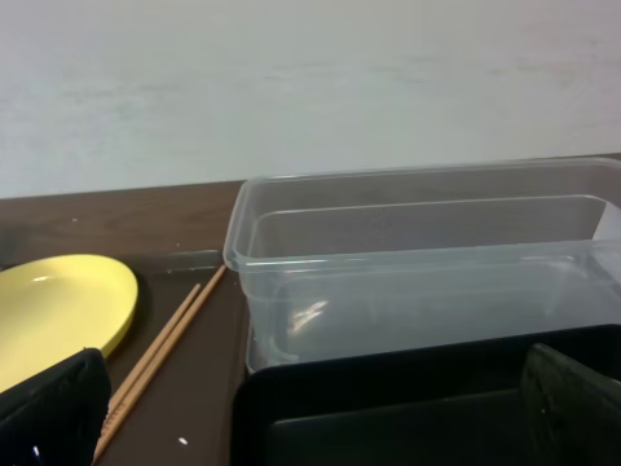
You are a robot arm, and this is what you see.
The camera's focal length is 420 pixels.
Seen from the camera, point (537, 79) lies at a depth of five hundred forty-nine millimetres.
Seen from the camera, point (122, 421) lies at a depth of two hundred seventy-four millimetres.
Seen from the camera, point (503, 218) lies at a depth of three hundred sixty-four millimetres.
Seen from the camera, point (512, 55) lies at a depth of five hundred thirty-one millimetres.
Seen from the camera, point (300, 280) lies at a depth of two hundred sixty millimetres.
